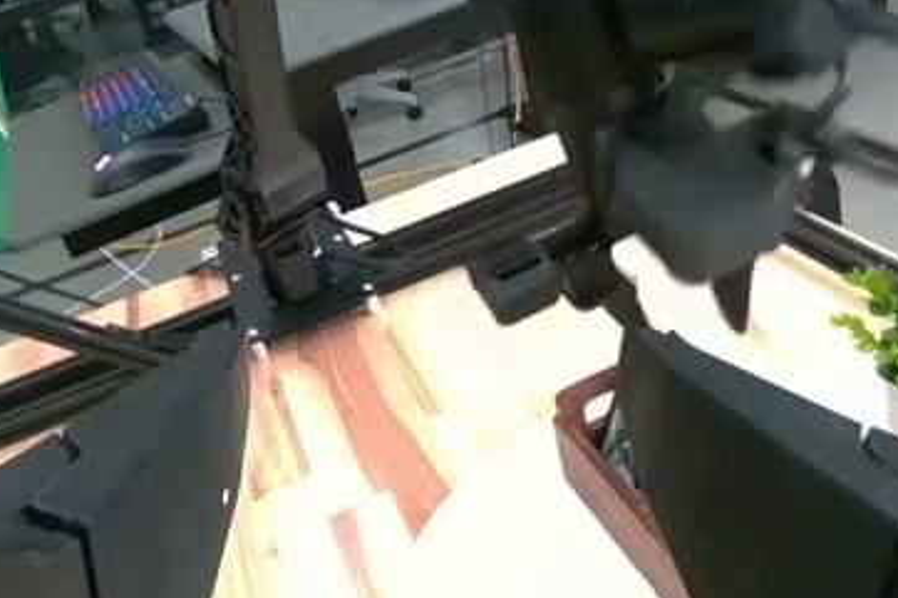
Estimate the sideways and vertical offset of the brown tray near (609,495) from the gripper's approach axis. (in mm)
Move the gripper 112mm to the right and 228mm down.

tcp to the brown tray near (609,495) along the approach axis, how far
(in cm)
Close to 25.1cm.

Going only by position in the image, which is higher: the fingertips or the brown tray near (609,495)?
The fingertips are higher in the image.

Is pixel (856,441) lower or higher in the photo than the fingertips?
In the photo, pixel (856,441) appears lower than the fingertips.

